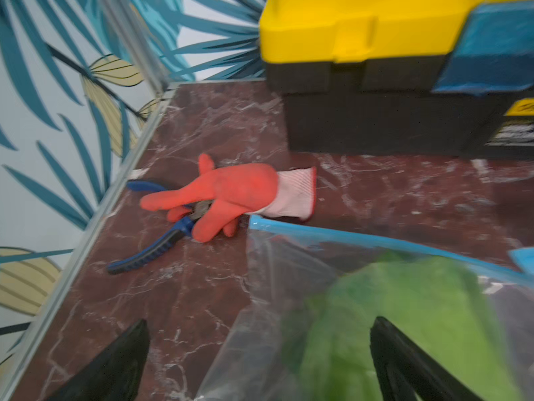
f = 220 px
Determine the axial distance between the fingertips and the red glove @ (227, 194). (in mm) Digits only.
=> 168
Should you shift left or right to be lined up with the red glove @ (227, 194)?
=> left
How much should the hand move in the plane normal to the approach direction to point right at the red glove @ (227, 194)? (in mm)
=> 36 to the left, 23 down
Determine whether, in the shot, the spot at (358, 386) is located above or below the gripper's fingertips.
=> below
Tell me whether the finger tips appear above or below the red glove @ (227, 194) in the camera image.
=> below
